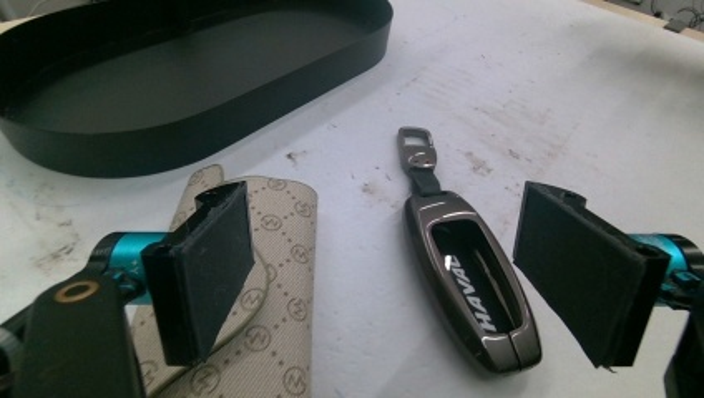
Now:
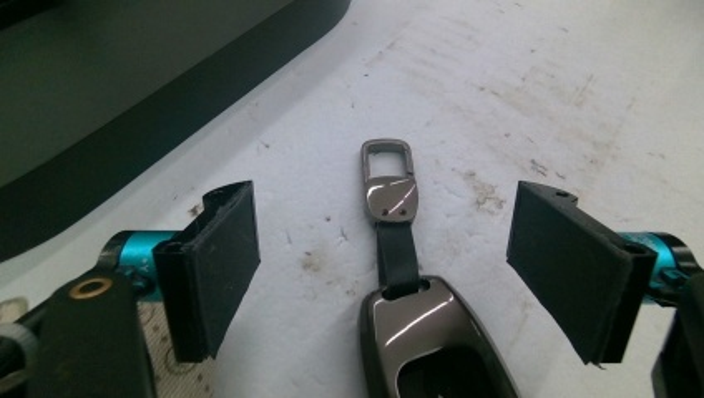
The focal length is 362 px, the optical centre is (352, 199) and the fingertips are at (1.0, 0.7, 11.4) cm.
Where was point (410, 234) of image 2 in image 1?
[434, 176]
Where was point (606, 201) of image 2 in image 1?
[558, 175]
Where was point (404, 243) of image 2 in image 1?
[430, 178]
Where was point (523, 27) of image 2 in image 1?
[504, 77]
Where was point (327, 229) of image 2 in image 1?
[377, 173]
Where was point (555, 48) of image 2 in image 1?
[525, 91]
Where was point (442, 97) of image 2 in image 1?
[449, 110]
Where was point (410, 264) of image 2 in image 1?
[436, 186]
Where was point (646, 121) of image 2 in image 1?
[586, 136]
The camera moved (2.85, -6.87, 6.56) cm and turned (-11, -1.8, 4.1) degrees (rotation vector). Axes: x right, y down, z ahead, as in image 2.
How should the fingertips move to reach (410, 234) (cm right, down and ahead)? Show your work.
Match in image 1: (434, 176)
Lens distortion: small
Without the rotation = (434, 176) rotated by (11, 1.8, -4.1) degrees = (445, 97)
Shift in y = 97 - 234 = -137 px
Pixels from centre = 97 - 199 = -102 px
Depth = (focal length * move down - pixels from centre * move ahead) / shift = (362 * (-6.87) - (-102) * 6.56) / (-137) = (-2486.94 - (-669.12)) / (-137) = -1817.82 / (-137) = 13.3 cm
Right of the camera = (x - centre x) * depth / focal length = (410 - 352) * 13.3 / 362 = 2.1 cm
Down from the camera = (y - centre y) * depth / focal length = (234 - 199) * 13.3 / 362 = 1.3 cm
From the fingertips = (right, down, depth) - fingertips = (2.1, 1.3, 13.3) - (1.0, 0.7, 11.4) = (1.1, 0.6, 1.9) cm
Between the fingers? no
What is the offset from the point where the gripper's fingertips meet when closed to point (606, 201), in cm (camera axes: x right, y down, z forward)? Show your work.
Match in image 1: (558, 175)
Lens distortion: small
Without the rotation = (558, 175) rotated by (11, 1.8, -4.1) degrees = (576, 86)
Shift in y = 86 - 201 = -115 px
Pixels from centre = 86 - 199 = -113 px
Depth = (focal length * move down - pixels from centre * move ahead) / shift = (362 * (-6.87) - (-113) * 6.56) / (-115) = (-2486.94 - (-741.28)) / (-115) = -1745.66 / (-115) = 15.2 cm
Right of the camera = (x - centre x) * depth / focal length = (606 - 352) * 15.2 / 362 = 10.7 cm
Down from the camera = (y - centre y) * depth / focal length = (201 - 199) * 15.2 / 362 = 0.1 cm
From the fingertips = (right, down, depth) - fingertips = (10.7, 0.1, 15.2) - (1.0, 0.7, 11.4) = (9.7, -0.6, 3.8) cm
Between the fingers? no
